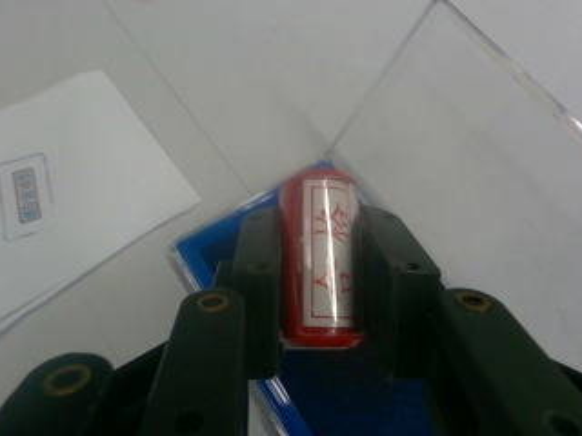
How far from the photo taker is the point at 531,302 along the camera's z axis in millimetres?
190

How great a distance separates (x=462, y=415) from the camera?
2.51 inches

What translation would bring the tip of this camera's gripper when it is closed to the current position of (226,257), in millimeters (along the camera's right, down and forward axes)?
(-34, 8, 58)

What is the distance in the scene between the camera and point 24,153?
197 millimetres

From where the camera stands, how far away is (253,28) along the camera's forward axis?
243 mm

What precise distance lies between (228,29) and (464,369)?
23.7cm

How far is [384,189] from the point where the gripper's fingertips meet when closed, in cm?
10.5

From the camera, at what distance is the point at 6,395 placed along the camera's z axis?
155mm

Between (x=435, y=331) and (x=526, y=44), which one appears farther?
(x=526, y=44)

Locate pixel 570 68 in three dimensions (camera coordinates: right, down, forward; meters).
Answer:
(0.178, -0.096, 0.255)

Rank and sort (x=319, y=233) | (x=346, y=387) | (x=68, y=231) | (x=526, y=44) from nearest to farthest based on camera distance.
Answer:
(x=319, y=233), (x=346, y=387), (x=68, y=231), (x=526, y=44)

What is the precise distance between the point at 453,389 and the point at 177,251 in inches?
5.07

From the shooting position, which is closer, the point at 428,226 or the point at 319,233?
the point at 319,233

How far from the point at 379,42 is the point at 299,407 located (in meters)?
0.213

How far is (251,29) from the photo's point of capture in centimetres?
24.2

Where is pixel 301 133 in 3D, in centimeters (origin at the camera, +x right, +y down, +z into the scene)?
(0.5, -4.6, 21.6)

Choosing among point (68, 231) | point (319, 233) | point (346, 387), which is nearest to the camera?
point (319, 233)

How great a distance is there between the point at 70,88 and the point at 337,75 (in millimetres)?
151

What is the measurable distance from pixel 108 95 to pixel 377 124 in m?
0.150

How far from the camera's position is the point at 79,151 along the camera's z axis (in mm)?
199

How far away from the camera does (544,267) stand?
198 mm

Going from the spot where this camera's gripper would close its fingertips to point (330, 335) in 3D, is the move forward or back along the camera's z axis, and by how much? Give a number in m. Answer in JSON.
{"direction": "back", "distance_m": 0.026}

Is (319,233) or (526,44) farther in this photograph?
(526,44)

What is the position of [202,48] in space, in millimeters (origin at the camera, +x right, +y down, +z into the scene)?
(-53, -101, 233)

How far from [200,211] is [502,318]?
5.92 inches

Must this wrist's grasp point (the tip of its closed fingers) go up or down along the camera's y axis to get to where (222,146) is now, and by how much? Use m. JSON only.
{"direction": "up", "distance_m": 0.047}

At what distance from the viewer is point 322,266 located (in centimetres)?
9.1
